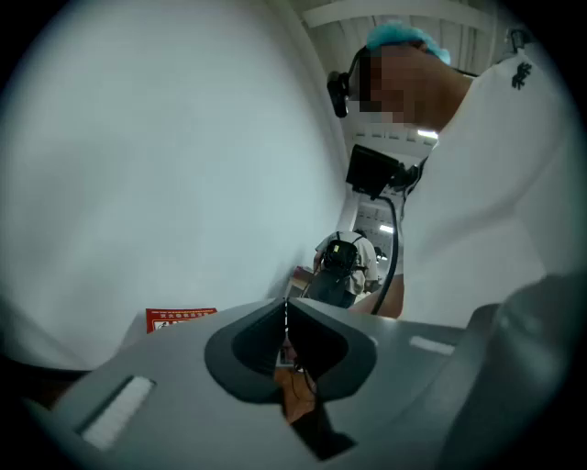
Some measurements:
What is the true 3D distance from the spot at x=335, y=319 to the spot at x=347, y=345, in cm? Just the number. 2.0
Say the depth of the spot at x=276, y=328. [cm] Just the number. 9.1
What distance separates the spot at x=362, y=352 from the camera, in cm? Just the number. 4.3
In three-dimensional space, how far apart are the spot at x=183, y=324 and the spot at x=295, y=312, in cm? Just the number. 7.3
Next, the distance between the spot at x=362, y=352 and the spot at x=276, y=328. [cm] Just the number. 6.7
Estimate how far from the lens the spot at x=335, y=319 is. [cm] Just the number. 7.0
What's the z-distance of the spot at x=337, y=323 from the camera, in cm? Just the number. 6.6
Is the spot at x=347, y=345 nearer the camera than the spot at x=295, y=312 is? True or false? true
